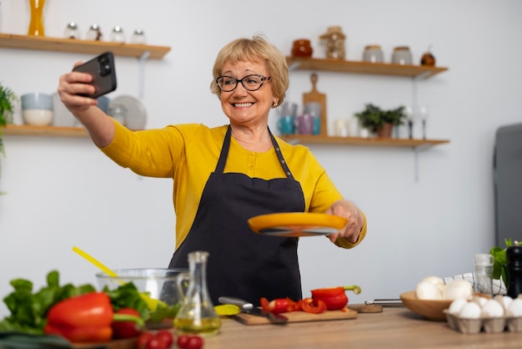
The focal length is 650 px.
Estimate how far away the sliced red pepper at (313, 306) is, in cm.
163.4
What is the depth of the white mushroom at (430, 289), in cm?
163.5
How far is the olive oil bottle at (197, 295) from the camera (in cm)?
129.8
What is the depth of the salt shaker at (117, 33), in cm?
354.9
